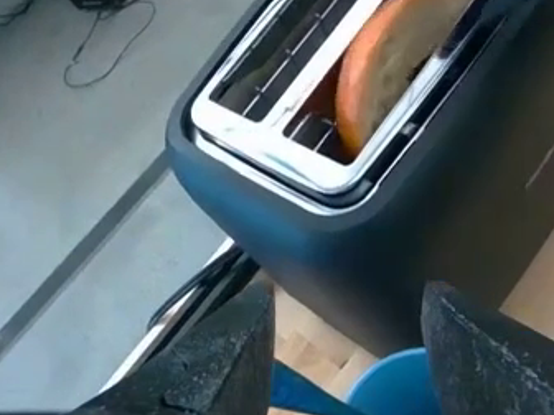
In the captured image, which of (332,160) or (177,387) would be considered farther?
(332,160)

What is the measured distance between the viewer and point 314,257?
7.64 inches

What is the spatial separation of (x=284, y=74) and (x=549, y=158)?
13.0 cm

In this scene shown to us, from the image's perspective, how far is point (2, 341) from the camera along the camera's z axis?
169.1 cm

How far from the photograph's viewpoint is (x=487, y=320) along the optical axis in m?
0.083

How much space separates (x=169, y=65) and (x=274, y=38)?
1857 millimetres

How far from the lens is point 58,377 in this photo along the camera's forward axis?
1533 millimetres

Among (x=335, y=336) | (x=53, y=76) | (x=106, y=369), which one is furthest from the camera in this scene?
(x=53, y=76)

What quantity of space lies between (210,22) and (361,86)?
1973mm

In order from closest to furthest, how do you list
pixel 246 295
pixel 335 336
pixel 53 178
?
1. pixel 246 295
2. pixel 335 336
3. pixel 53 178

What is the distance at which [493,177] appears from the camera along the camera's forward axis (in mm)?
209

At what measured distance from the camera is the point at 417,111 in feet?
0.609

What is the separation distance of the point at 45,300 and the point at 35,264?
15.9 centimetres

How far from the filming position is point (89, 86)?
7.051ft

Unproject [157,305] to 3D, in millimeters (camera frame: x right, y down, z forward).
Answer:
(-332, 274, 1507)

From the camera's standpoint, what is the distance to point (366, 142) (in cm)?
19.9

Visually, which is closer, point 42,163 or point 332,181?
point 332,181

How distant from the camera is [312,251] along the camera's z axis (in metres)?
0.192

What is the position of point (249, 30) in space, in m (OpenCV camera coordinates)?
(-0.012, -0.083, 0.251)

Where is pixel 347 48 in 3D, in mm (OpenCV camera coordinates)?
(28, -64, 214)

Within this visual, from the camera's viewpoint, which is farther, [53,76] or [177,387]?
[53,76]

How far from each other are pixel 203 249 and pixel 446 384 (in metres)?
1.465

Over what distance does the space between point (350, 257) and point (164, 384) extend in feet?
0.428
